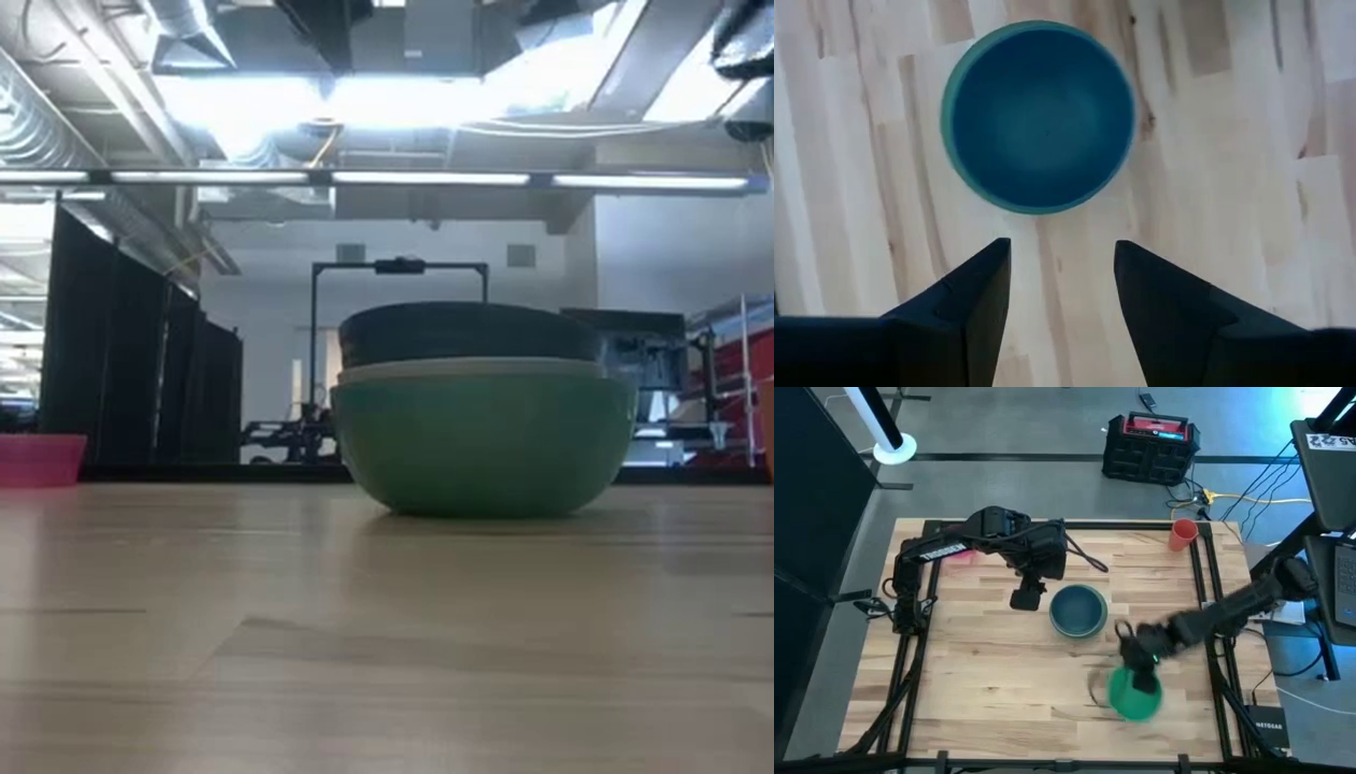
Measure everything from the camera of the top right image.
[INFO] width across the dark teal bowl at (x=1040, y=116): 164 millimetres
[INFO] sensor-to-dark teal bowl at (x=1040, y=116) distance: 345 millimetres
